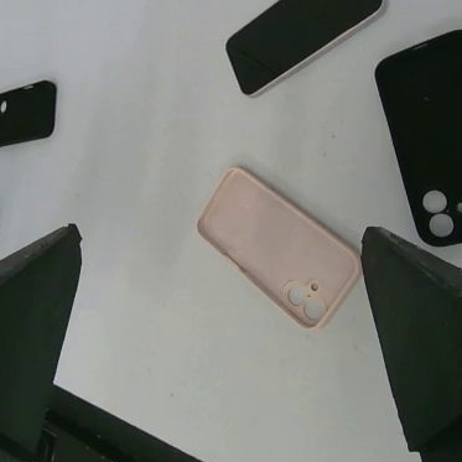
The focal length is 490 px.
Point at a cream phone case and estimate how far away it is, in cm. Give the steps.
Location: (289, 255)
Opposite edges: (251, 280), (302, 212)
Size in the image = sqrt((302 - 251)^2 + (280 - 212)^2) = 85 px
True size: about 7.5 cm
Distance from the camera = focal length * true size / size in the image = 490 * 7.5 / 85 = 43.2 cm
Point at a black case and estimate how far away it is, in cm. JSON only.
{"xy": [446, 119], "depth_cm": 35.2}
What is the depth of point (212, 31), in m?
0.49
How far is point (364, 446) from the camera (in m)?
0.35
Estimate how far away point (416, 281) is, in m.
0.11
